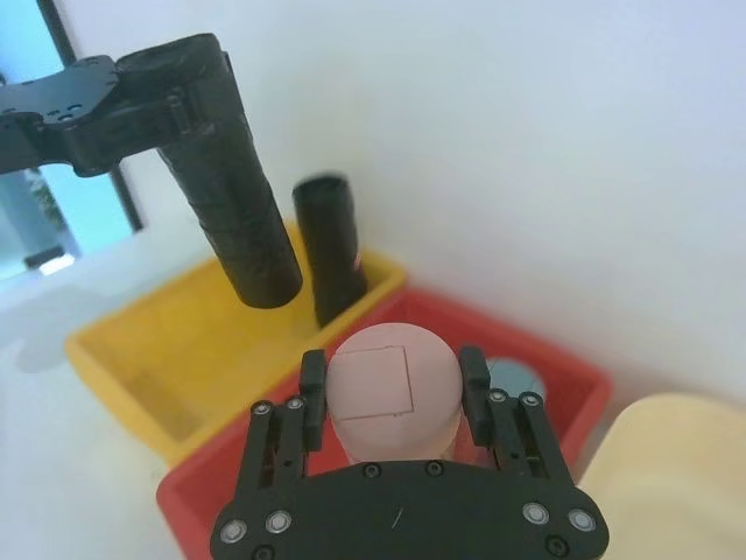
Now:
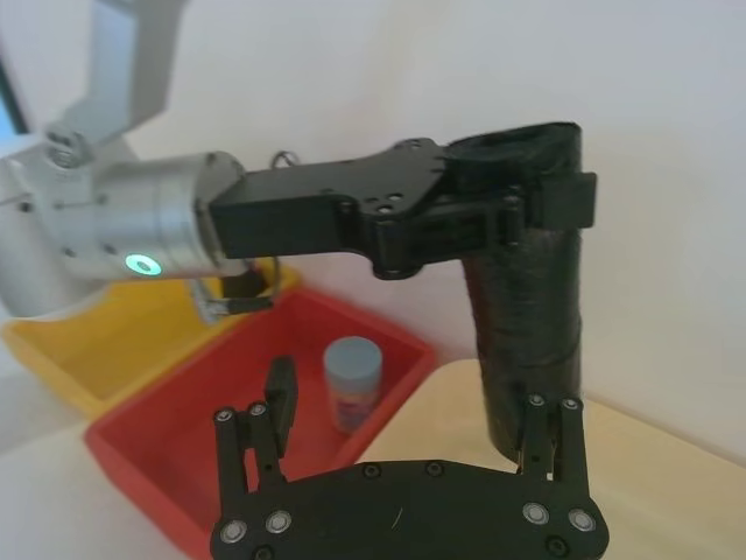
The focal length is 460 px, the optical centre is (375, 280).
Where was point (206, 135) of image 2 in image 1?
[293, 103]
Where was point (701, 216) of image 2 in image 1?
out of view
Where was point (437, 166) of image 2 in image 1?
moved
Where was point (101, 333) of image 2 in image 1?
[176, 341]
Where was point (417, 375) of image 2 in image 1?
[594, 417]
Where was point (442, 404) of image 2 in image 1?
[624, 456]
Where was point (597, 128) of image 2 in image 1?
out of view
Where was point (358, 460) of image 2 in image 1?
hidden
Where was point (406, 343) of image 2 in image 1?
[566, 369]
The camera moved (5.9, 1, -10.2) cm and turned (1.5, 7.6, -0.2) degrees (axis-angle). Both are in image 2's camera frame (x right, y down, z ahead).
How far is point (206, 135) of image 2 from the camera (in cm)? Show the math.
Match in image 1: (293, 103)
Lens distortion: small
Corrected for the turn = (293, 103) rotated by (-1.5, -7.6, 0.2) degrees = (230, 111)
Disparity in x = 230 - 206 = 24 px
Pixels from centre = 230 - 375 = -145 px
Depth = (focal length * move right - pixels from centre * move ahead) / disparity = (460 * 5.9 - (-145) * (-10.2)) / 24 = (2714 - 1479) / 24 = 1235 / 24 = 51.5 cm
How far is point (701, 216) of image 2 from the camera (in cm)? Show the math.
Match in image 1: out of view, so can't triangulate
Depth by eye: about 26.3 cm
